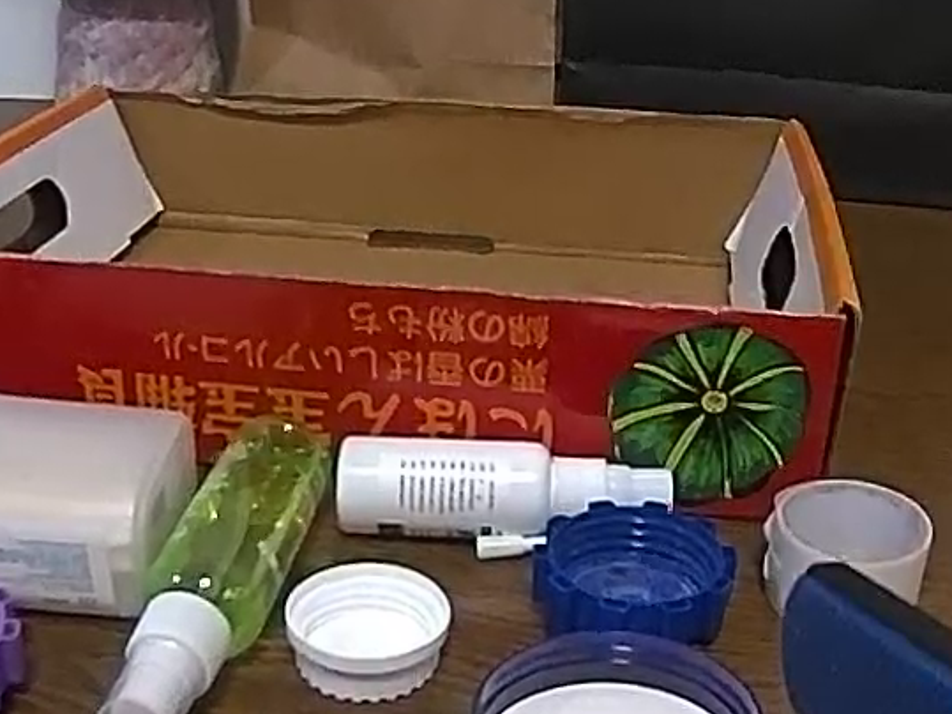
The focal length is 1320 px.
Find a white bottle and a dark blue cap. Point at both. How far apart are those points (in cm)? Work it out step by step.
White bottle: pixel (463, 485), depth ≈ 37.1 cm
Dark blue cap: pixel (631, 573), depth ≈ 34.1 cm
Gap across the image ≈ 4.8 cm
Depth gap = 37.1 - 34.1 = 3.0 cm
Straight-line distance = √(gap across the image² + depth gap²) = √(4.8² + 3.0²) = 5.7 cm
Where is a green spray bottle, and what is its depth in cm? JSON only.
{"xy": [234, 561], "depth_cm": 33.6}
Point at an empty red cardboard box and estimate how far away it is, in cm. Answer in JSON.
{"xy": [340, 349], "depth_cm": 39.5}
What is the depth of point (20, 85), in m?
0.964
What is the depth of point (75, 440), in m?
0.361
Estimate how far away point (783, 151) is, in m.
0.545
